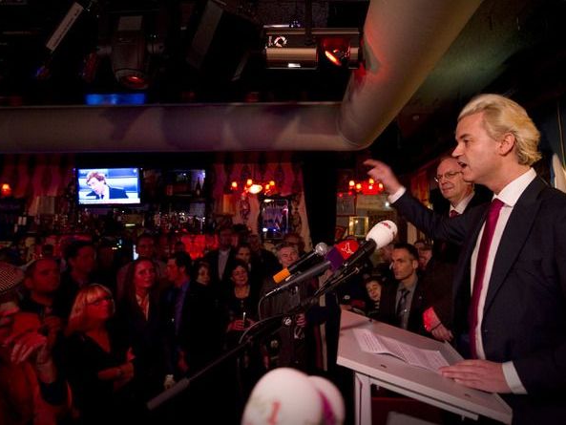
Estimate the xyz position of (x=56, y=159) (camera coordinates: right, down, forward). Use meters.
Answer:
(-4.27, -1.01, 6.71)

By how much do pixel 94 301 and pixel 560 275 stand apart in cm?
279

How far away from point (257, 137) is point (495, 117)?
3.66m

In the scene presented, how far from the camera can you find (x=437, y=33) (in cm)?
209

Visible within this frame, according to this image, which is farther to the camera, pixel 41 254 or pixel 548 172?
pixel 41 254

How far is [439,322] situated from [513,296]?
0.68 m

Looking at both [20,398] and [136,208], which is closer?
[20,398]

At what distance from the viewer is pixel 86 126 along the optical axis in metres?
4.77

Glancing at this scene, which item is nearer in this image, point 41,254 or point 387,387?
point 387,387

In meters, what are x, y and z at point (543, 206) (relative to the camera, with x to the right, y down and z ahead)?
(0.90, -0.02, 1.29)

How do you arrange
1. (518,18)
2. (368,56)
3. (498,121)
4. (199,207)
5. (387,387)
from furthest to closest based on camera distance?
(199,207)
(518,18)
(368,56)
(498,121)
(387,387)

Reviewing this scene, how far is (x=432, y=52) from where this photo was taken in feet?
7.63

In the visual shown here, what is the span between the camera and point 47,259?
3567mm

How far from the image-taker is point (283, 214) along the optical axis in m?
8.60

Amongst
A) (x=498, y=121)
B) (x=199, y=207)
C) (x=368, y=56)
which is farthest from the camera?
(x=199, y=207)

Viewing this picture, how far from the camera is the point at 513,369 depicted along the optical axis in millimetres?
1116

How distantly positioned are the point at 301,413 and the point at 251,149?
4720mm

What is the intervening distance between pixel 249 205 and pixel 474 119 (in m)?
7.31

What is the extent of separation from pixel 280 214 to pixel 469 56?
5.33 meters

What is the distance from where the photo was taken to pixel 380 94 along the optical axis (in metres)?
3.03

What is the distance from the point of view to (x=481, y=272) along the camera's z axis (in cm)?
141

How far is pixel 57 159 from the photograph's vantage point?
6.71 meters

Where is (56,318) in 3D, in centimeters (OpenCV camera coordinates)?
(-160, 75, 251)
